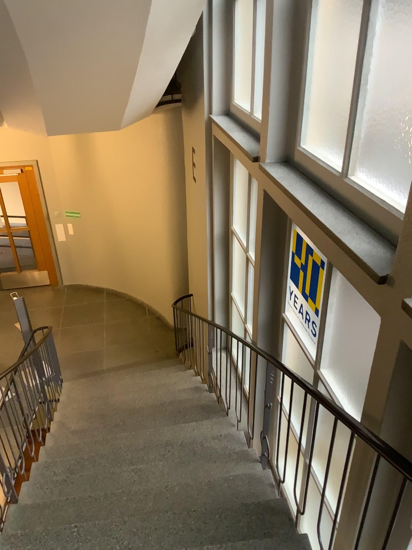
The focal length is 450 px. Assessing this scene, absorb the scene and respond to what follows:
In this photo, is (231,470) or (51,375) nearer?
(231,470)

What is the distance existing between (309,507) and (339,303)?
3.59ft

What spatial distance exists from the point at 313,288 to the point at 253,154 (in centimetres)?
106

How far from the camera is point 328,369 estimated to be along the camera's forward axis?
2.81 meters

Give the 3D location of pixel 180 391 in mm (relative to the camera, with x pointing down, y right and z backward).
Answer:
(1324, -270, -4941)

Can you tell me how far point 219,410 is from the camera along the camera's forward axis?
4281mm

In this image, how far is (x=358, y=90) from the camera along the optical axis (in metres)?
2.00

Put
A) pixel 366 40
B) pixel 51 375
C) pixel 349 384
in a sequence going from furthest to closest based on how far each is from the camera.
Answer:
1. pixel 51 375
2. pixel 349 384
3. pixel 366 40

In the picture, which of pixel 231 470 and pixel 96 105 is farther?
pixel 96 105

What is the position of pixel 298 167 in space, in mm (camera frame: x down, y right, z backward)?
(-624, 574, -2803)

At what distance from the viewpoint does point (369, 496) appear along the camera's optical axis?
1.89 meters

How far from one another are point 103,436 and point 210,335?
144cm

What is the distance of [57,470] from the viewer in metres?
3.18

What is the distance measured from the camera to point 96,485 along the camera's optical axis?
2.92 m

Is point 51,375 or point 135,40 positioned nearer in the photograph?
point 135,40

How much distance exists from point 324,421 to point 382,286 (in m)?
1.02

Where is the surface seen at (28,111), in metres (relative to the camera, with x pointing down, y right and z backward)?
(-1.46, -1.64, -4.22)

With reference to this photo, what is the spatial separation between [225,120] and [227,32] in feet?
2.53

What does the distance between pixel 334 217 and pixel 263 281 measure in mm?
1399

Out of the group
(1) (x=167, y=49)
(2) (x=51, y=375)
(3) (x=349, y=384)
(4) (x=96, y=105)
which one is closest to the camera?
(3) (x=349, y=384)

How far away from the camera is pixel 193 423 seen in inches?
155

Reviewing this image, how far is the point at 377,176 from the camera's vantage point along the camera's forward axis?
201cm

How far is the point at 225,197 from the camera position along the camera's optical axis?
4.85m
